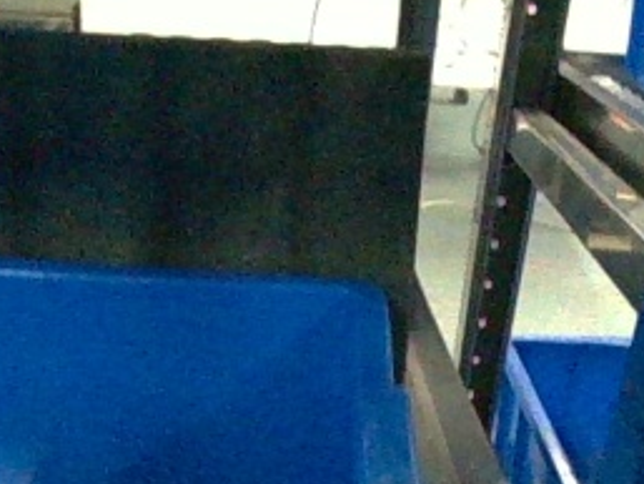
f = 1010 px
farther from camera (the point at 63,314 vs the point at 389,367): The point at 63,314.
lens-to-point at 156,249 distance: 0.511 meters.
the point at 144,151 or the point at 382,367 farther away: The point at 144,151.
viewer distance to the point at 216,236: 0.509 meters.
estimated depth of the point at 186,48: 0.483 meters.
